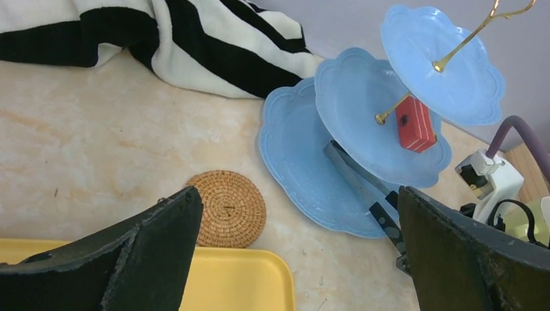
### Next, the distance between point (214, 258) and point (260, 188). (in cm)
roughly 10.5 centimetres

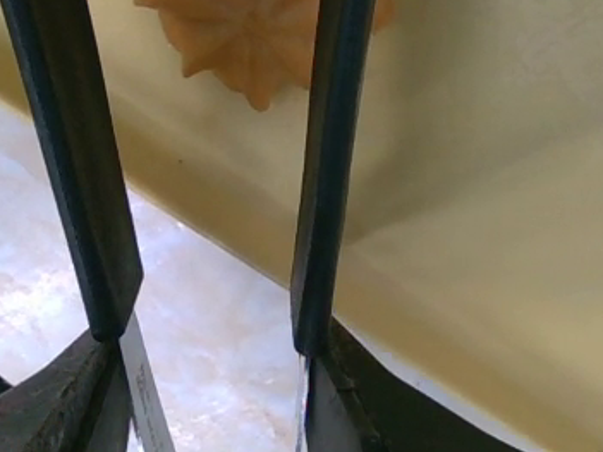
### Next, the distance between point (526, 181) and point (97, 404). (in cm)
roughly 9.3 centimetres

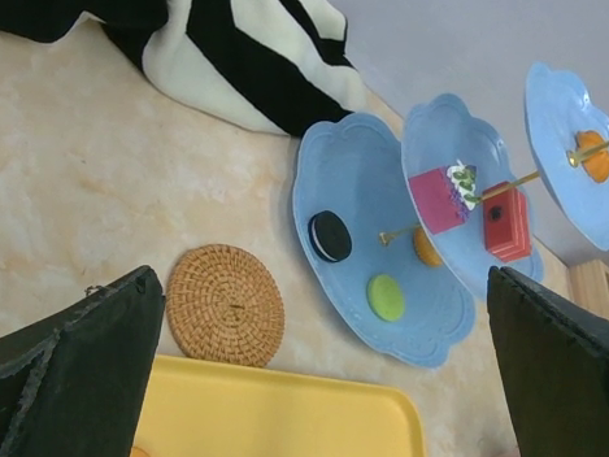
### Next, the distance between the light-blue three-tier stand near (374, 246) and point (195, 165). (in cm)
roughly 19.9 centimetres

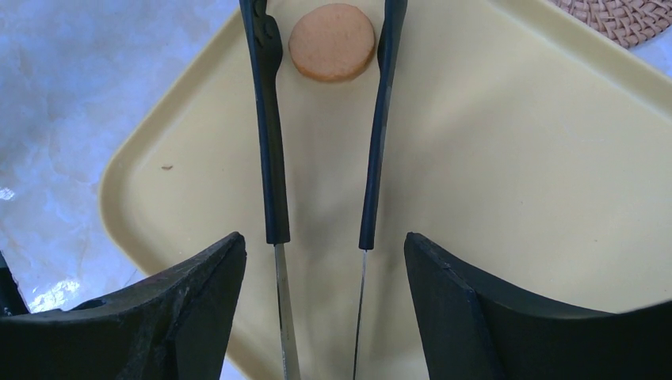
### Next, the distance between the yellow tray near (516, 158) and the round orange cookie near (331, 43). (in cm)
roughly 10.7 centimetres

